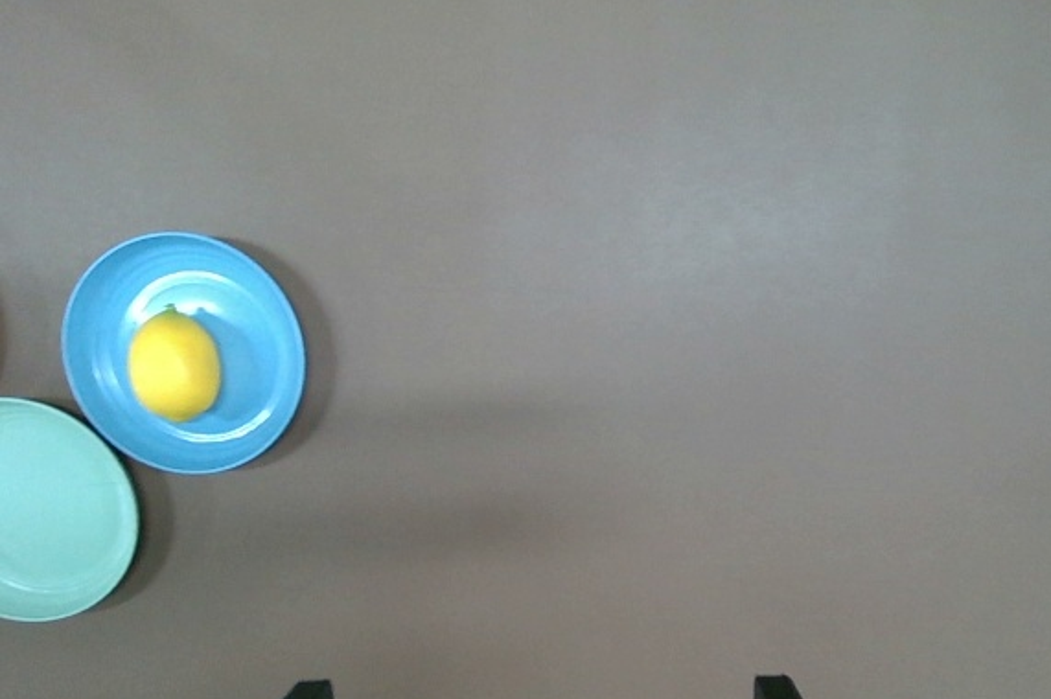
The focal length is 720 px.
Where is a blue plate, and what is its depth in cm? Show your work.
Location: (194, 273)
Endpoints: (94, 263), (273, 442)
Apparent size = √((273 − 94)² + (442 − 263)²) = 253 px
Physical size ≈ 19.9 cm
Distance = focal length × physical size ÷ apparent size = 720 × 19.9 ÷ 253 = 56.6 cm
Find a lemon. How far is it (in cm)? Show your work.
Location: (173, 361)
Endpoints: (140, 401), (208, 333)
Apparent size = √((208 − 140)² + (401 − 333)²) = 96 px
Physical size ≈ 7.4 cm
Distance = focal length × physical size ÷ apparent size = 720 × 7.4 ÷ 96 = 55.5 cm
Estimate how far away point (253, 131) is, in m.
0.570
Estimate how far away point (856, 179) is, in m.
0.567
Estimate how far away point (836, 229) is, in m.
0.574
